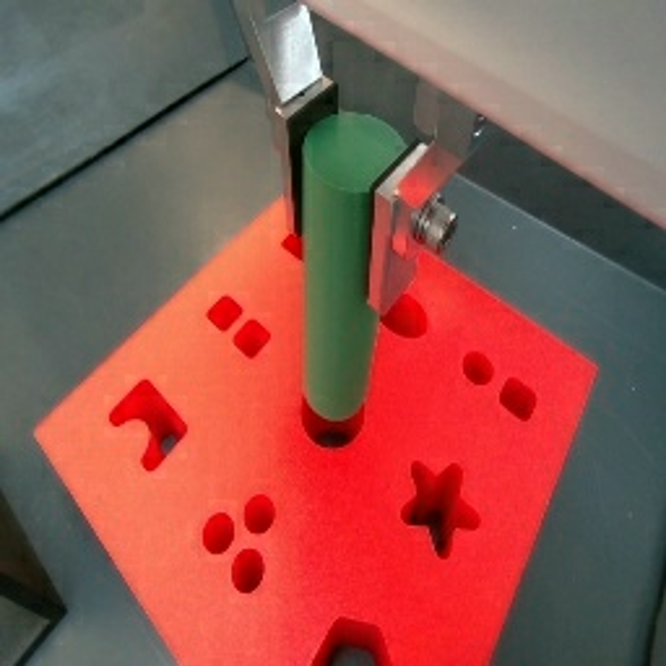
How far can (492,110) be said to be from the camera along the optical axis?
2.84 inches

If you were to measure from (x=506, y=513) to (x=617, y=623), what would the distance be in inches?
3.40

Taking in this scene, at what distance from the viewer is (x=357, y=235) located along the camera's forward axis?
4.90 inches

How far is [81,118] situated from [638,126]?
1.619 feet

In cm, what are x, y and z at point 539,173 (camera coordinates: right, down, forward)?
(18.8, -10.6, 35.4)

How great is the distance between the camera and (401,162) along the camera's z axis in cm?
11.5

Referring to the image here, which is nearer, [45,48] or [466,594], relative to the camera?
[466,594]

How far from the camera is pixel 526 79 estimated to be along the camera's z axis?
66 millimetres

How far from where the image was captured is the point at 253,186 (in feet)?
1.333

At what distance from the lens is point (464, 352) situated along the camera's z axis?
242mm

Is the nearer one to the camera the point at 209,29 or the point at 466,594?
the point at 466,594

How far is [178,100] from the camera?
1.565 feet

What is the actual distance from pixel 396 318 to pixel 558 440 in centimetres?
11.1

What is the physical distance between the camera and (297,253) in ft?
0.971

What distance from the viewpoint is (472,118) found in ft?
0.316

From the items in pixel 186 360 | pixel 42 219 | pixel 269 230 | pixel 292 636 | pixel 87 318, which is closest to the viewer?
pixel 292 636

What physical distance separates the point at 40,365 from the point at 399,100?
380mm

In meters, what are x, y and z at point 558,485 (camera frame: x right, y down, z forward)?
(0.147, 0.072, 0.254)

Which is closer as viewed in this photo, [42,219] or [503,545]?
[503,545]

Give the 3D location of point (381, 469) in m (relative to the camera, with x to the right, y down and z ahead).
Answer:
(0.028, 0.052, 0.207)

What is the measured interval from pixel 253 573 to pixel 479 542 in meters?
0.109

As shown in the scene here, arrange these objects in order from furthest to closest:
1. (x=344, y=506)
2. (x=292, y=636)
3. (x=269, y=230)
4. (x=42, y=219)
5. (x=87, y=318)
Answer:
(x=42, y=219)
(x=87, y=318)
(x=269, y=230)
(x=344, y=506)
(x=292, y=636)

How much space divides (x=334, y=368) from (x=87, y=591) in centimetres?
18.5
